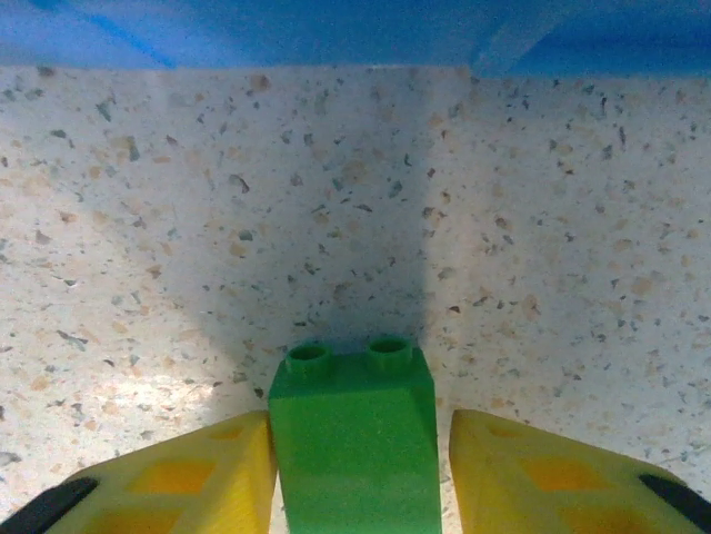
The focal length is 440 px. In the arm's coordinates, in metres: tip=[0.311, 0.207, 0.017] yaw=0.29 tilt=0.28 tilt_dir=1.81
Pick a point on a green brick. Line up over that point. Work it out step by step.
Green brick: at (353, 427)
Going straight down, the gripper lands at: (363, 433)
Gap right in the image: about -0.002 m
Gap up in the image: about 0.008 m
Image right, in the arm's axes = (cos(yaw), sin(yaw)) = (cos(0.29), sin(0.29)) = (0.958, 0.286)
Image up, in the arm's axes = (-sin(yaw), cos(yaw)) = (-0.286, 0.958)
Move = gap right * image right + gap up * image up = -0.002 * (0.958, 0.286) + 0.008 * (-0.286, 0.958) = (-0.004, 0.007) m
Target = tip + move = (0.311, 0.207) + (-0.004, 0.007) = (0.307, 0.214) m
Length of the move = sqrt((-0.004)^2 + 0.007^2) = 0.008 m
Already lined up (within 0.02 m)? 0.008 < 0.02, so yes
